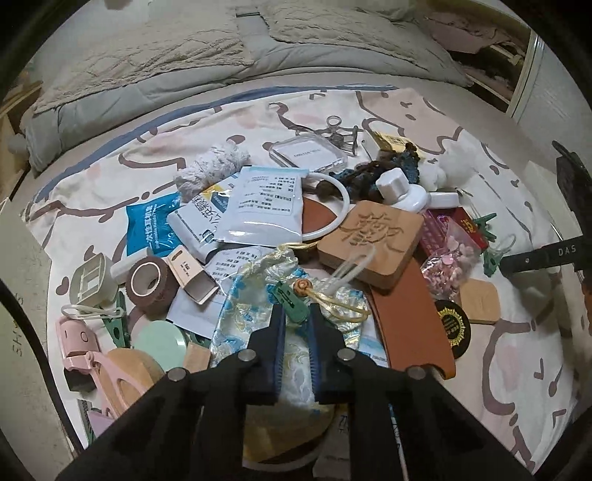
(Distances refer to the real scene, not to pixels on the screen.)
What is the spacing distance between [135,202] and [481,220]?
0.41m

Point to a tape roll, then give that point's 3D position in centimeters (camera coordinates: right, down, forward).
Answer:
(150, 283), at (-11.0, 2.2, 14.9)

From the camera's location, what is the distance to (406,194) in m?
0.18

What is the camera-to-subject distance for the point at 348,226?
0.17 metres

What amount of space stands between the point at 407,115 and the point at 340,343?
0.47 meters

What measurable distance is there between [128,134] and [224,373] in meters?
0.42

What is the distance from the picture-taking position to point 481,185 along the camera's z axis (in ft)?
0.83

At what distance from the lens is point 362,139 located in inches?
10.49

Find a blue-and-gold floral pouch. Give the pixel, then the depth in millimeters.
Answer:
(259, 296), 135 millimeters

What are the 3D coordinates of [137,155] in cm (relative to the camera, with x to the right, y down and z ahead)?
(-23.1, -14.6, 25.5)

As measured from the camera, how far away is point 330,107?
32.0cm

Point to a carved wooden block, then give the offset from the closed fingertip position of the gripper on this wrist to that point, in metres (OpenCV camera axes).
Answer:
(372, 242), offset (0.056, -0.043, 0.026)

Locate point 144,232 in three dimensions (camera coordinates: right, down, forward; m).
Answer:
(-0.140, -0.021, 0.181)

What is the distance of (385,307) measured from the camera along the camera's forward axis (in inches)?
5.61

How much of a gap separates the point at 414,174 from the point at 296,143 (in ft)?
0.47

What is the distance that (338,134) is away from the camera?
0.872 ft

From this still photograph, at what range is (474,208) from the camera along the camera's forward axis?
0.734ft

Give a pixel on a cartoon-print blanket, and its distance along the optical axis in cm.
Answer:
[426,111], 37.0 cm

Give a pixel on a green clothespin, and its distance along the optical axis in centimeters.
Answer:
[291, 300], 12.8 centimeters

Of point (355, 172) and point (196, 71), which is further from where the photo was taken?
point (196, 71)

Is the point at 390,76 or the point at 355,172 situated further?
the point at 390,76

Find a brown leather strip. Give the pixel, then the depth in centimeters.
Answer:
(407,326), 13.1 centimeters

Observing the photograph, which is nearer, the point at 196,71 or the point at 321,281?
the point at 321,281
